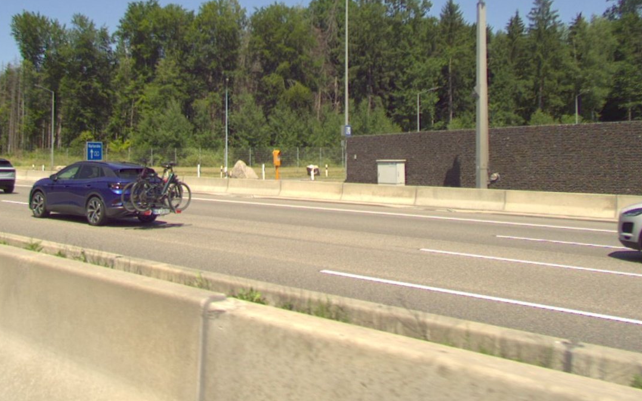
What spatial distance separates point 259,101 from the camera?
251 feet

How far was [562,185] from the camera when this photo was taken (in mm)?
25298

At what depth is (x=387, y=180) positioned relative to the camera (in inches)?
1175

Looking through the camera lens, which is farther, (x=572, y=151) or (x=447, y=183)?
(x=447, y=183)

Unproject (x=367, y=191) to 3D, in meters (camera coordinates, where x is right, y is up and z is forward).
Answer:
(1.94, 0.38, 26.02)

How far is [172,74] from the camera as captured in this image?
7316 cm

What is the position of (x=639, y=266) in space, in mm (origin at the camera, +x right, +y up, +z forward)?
(5399, -1052, 11094)

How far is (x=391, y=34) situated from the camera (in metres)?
75.4

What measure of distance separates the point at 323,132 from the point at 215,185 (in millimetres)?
61892

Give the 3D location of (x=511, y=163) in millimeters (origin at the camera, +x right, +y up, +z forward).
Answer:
(7984, 1576, 26396)

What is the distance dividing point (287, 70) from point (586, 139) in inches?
2030

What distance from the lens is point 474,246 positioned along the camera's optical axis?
13.4 m

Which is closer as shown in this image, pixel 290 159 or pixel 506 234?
pixel 506 234

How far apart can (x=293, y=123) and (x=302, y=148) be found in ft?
17.5

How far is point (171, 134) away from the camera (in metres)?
68.3

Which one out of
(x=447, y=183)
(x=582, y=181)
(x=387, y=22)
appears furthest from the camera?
(x=387, y=22)

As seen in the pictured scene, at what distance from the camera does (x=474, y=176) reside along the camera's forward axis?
90.2 feet

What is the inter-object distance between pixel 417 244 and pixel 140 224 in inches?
244

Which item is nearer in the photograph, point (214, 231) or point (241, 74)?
point (214, 231)

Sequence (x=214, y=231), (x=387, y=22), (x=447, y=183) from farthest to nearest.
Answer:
(x=387, y=22) > (x=447, y=183) > (x=214, y=231)

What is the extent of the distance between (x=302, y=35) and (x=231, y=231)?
6569cm

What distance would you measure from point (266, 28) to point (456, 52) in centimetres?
2584

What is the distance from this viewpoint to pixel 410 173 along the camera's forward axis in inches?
1179
